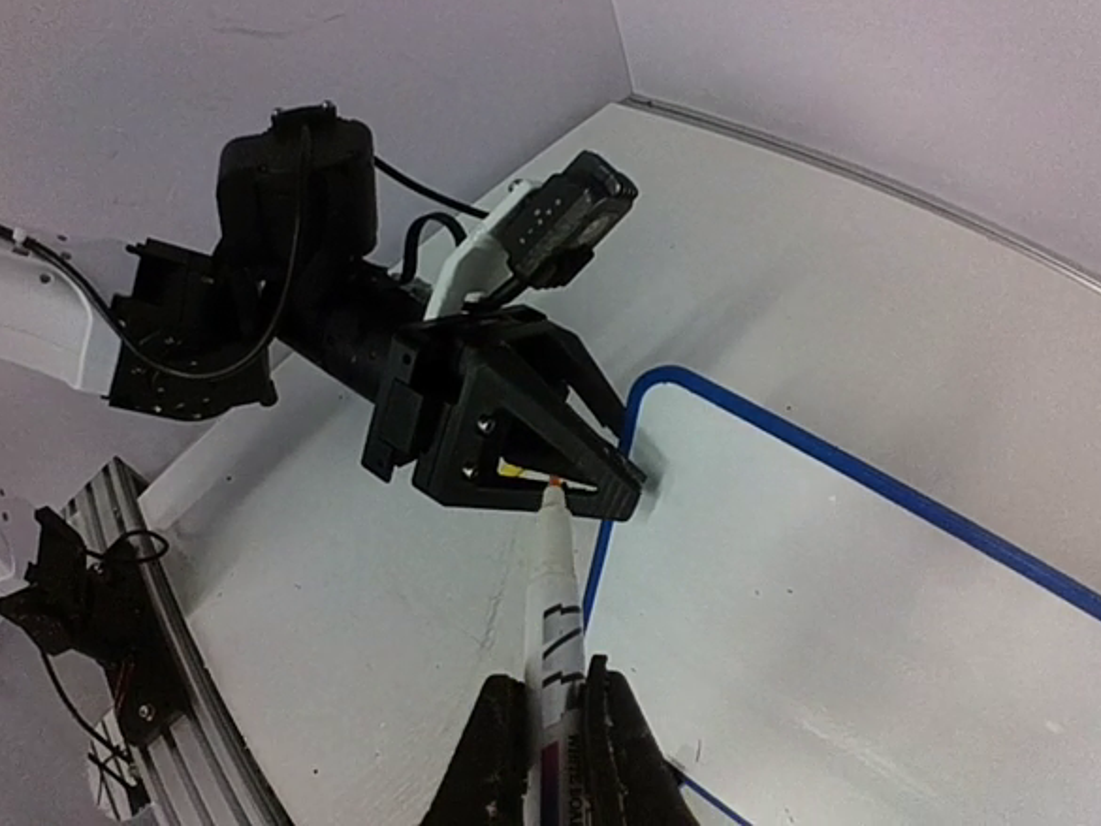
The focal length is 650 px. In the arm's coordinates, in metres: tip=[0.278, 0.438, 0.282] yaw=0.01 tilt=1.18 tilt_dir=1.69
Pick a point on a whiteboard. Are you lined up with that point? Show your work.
Whiteboard: at (842, 655)
Spot straight below the gripper: (686, 785)
Offset right in the picture: about 0.069 m
Offset up in the picture: about 0.033 m
Picture right, in the arm's axes = (cos(yaw), sin(yaw)) = (cos(0.01), sin(0.01)) = (1.000, 0.010)
Picture up, in the arm's axes = (-sin(yaw), cos(yaw)) = (-0.010, 1.000)
Move = offset right * picture right + offset up * picture up = 0.069 * (1.000, 0.010) + 0.033 * (-0.010, 1.000) = (0.069, 0.034) m
Target = tip + move = (0.278, 0.438) + (0.069, 0.034) = (0.347, 0.472) m
Distance to move = sqrt(0.069^2 + 0.034^2) = 0.077 m
Lined up (within 0.02 m)? 0.077 >= 0.02, so no
